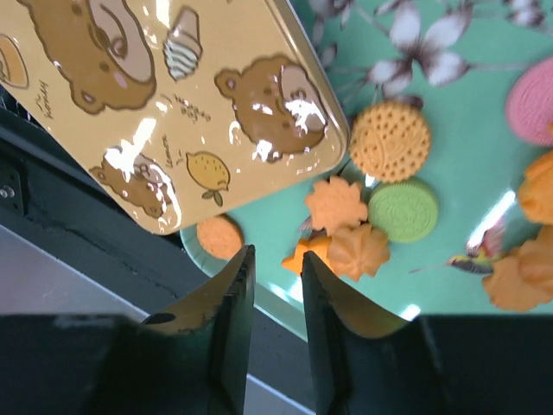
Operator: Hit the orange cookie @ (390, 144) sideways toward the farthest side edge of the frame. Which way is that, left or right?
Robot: Left
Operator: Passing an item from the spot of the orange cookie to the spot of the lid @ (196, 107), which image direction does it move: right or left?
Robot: Left
